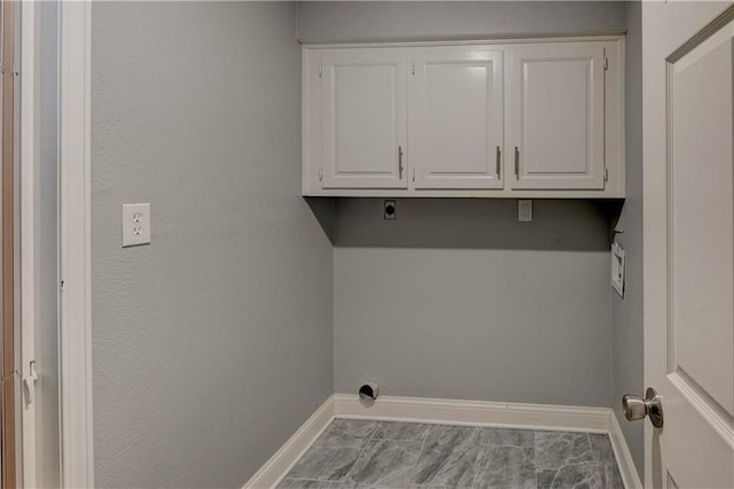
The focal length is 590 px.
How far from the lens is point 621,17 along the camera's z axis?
2.68 m

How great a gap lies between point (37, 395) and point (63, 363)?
98 millimetres

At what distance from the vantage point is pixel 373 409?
3381 millimetres

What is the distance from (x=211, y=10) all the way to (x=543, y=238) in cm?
206

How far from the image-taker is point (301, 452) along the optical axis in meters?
2.88

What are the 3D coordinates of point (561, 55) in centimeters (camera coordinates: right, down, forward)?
(93, -90, 281)

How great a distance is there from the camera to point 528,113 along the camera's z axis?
2.84 metres

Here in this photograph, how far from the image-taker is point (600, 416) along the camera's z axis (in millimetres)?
3164

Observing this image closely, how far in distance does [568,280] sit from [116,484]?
2.43 metres

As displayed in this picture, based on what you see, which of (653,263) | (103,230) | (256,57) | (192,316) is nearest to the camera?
(653,263)

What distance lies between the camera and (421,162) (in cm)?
294

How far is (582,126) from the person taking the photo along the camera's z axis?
2803 millimetres

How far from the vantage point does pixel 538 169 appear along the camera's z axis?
2842mm

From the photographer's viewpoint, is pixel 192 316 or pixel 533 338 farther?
pixel 533 338

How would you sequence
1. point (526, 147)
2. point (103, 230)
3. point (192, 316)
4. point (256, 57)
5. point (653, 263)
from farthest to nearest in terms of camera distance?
point (526, 147)
point (256, 57)
point (192, 316)
point (103, 230)
point (653, 263)

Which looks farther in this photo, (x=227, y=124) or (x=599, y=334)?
(x=599, y=334)

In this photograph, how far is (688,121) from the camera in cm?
82

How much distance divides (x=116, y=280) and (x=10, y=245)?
10.8 inches

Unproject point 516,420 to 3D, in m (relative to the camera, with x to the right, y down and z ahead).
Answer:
(0.82, 0.97, 3.25)

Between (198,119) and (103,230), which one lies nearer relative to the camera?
(103,230)

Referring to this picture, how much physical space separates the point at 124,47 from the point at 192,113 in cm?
37

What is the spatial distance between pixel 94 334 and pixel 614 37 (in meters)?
2.53

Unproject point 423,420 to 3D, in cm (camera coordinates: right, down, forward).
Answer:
(32, 99, 333)
